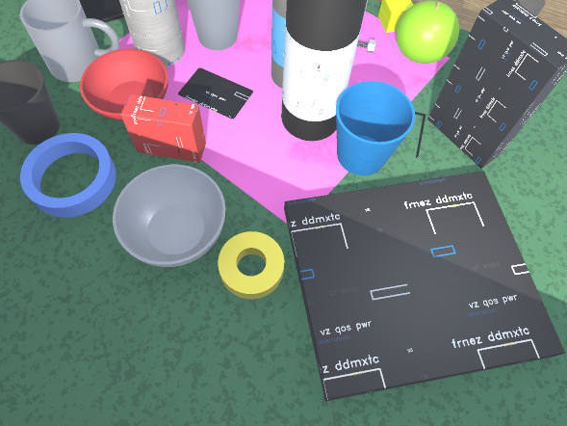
* **camera-nearest of the mug at 66,40 and the box at 500,79:** the box
* **point 441,285 z-depth:** 19.4 inches
* **point 557,425 camera distance:** 18.0 inches
* **the cup at 371,121 camera depth:** 22.6 inches
* **3D dist the mug at 66,40 to the cup at 371,121:** 15.1 inches
* **point 373,68 depth from viewpoint:** 25.6 inches
* **viewer distance to point 341,131:** 20.2 inches
* **shallower of point 165,9 and point 184,395:** point 184,395
